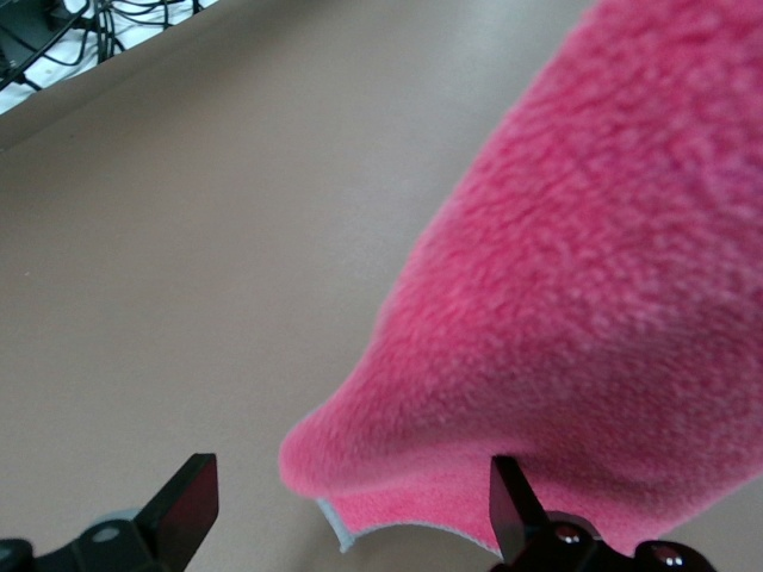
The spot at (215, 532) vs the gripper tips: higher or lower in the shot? Lower
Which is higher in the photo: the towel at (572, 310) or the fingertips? The towel at (572, 310)
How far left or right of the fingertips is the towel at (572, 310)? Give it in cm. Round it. Right 5 cm
